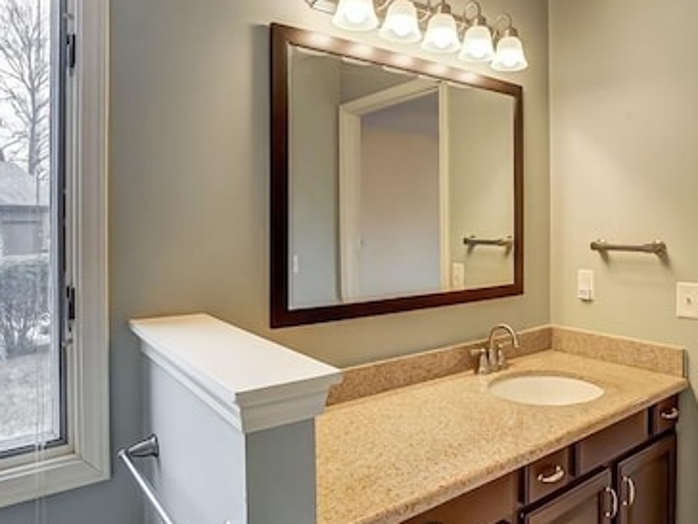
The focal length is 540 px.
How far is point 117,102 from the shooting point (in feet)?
4.51

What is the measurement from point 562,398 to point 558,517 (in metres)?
0.51

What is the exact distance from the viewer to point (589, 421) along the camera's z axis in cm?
153

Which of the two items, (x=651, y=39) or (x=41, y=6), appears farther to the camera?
(x=651, y=39)

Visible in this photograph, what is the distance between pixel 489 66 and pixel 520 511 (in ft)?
5.13

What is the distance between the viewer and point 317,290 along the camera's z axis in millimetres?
1709

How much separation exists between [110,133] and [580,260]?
181 centimetres

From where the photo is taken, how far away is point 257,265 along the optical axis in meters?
1.60

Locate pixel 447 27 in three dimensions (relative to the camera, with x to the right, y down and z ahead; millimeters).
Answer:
(339, -796, 1768)

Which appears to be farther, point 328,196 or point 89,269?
point 328,196

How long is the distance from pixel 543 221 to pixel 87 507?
1883 millimetres

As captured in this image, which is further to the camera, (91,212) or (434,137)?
(434,137)

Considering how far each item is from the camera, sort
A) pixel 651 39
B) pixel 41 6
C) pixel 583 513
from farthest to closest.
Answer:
pixel 651 39 → pixel 583 513 → pixel 41 6

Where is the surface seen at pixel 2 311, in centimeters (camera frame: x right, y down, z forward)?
(-77, 11, 133)

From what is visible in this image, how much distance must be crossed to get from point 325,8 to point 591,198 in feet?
4.31

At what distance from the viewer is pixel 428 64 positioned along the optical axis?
6.29ft

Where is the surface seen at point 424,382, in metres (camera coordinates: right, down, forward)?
(0.28, 0.42, 1.95)

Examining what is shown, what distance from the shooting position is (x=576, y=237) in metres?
2.25

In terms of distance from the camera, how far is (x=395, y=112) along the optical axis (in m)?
1.88

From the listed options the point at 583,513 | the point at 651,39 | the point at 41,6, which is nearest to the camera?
the point at 41,6

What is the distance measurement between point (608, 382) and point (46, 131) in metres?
1.87

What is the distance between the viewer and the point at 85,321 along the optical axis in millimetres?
1372

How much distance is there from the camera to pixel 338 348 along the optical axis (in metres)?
1.77
